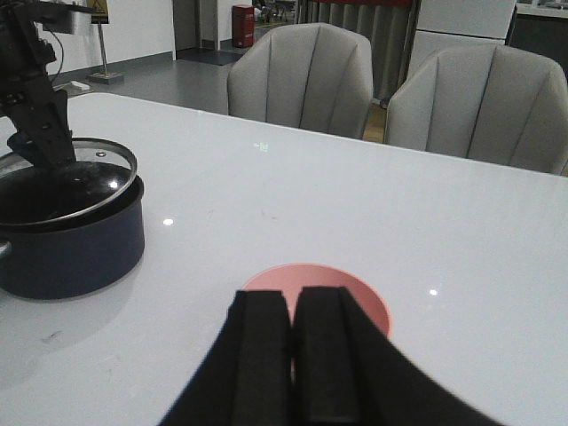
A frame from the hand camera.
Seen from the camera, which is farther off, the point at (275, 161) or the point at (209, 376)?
the point at (275, 161)
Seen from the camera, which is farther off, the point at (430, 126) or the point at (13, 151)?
the point at (430, 126)
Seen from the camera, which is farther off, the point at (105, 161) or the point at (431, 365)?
the point at (105, 161)
